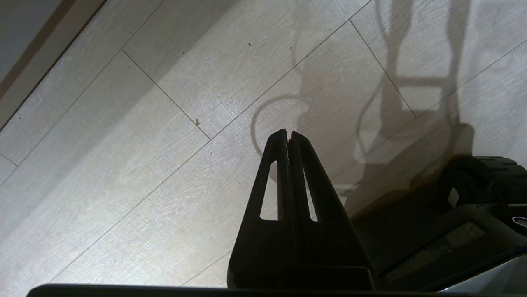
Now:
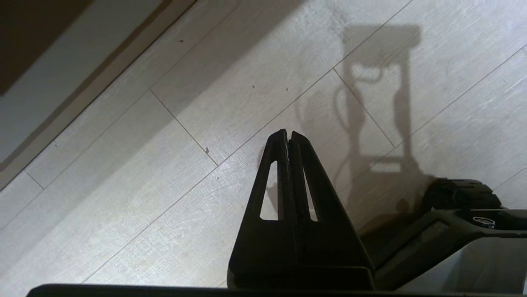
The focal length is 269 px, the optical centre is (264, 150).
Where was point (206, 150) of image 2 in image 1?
[195, 122]
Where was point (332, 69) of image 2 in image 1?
[349, 20]
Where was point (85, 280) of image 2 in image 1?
[81, 255]
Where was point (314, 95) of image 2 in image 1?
[324, 54]
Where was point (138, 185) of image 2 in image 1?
[123, 161]
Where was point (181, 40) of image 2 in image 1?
out of view
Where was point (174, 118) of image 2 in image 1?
[156, 84]
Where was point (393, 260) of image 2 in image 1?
[410, 261]
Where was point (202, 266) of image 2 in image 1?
[200, 241]
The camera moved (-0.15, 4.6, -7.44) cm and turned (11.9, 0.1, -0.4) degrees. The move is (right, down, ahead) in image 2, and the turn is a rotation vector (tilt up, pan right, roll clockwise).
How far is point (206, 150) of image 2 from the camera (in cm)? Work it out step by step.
Match in image 1: (195, 122)
Lens distortion: small
With the camera's turn undone = (195, 122) rotated by (-11.9, -0.1, 0.4) degrees = (195, 178)
Shift in y = 178 - 150 = 28 px
Pixels from centre = 178 - 150 = 28 px
Depth = (focal length × move down - pixels from centre × move ahead) / shift = (269 × 4.6 - 28 × (-7.44)) / 28 = (1237.4 - (-208.32)) / 28 = 1445.72 / 28 = 51.6 cm
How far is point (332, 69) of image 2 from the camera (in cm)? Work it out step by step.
Match in image 1: (349, 20)
Lens distortion: small
With the camera's turn undone = (349, 20) rotated by (-11.9, -0.1, 0.4) degrees = (343, 84)
Shift in y = 84 - 69 = 15 px
Pixels from centre = 84 - 150 = -66 px
Depth = (focal length × move down - pixels from centre × move ahead) / shift = (269 × 4.6 - (-66) × (-7.44)) / 15 = (1237.4 - 491.04) / 15 = 746.36 / 15 = 49.8 cm
